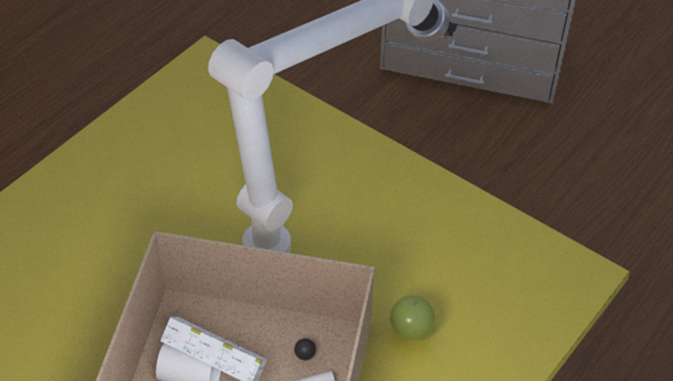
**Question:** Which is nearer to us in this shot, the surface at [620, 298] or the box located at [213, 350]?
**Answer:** The box located at [213, 350]

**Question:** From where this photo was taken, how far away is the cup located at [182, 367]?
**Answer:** 1.96 meters

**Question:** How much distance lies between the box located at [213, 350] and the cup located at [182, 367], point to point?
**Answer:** 0.08 meters

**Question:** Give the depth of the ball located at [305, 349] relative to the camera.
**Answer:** 2.04 meters

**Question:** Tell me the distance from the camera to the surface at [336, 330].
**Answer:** 2.11 meters

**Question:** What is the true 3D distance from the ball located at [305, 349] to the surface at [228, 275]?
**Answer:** 0.20 meters

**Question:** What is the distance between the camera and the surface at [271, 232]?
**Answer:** 2.16 meters

